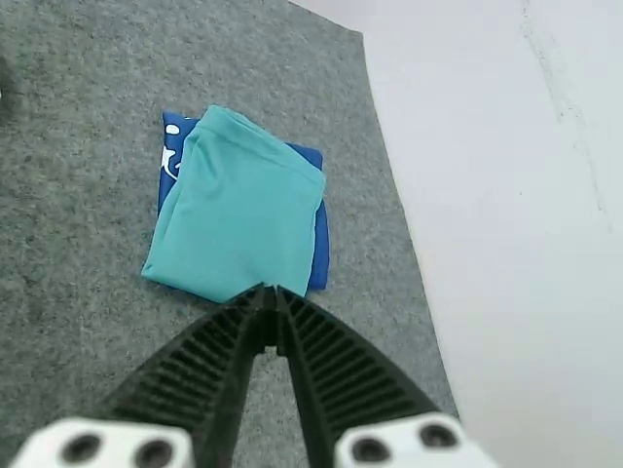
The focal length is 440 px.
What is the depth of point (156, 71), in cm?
42.6
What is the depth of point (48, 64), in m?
0.358
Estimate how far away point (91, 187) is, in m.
0.345
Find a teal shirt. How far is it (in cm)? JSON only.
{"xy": [238, 220], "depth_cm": 38.1}
